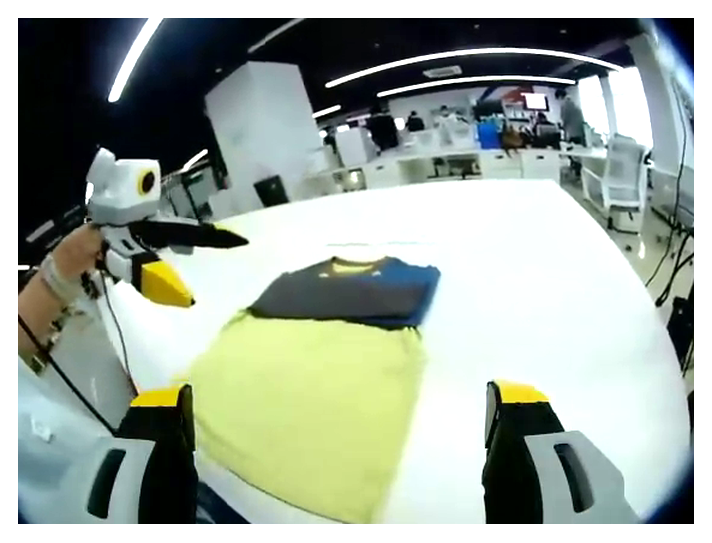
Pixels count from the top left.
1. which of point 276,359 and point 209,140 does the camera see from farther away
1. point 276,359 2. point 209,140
2
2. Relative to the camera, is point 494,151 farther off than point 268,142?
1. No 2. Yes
1
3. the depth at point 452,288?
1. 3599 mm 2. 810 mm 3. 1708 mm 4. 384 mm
4
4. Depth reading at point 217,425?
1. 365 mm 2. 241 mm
2
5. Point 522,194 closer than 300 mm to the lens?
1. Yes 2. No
2
